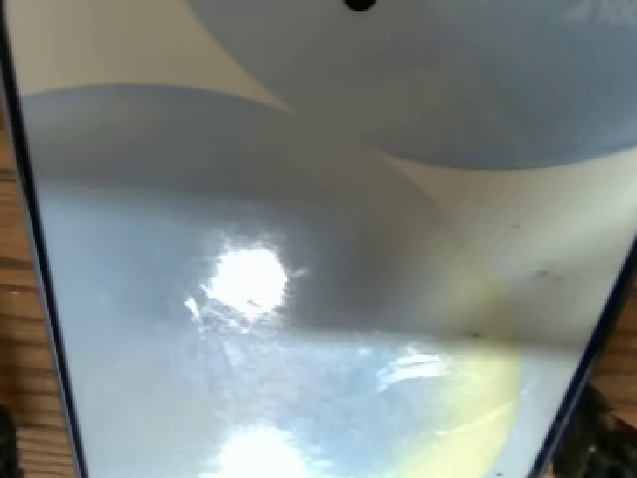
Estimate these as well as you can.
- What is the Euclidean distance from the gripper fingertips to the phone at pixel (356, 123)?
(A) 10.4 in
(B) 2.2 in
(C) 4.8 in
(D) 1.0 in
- (B) 2.2 in
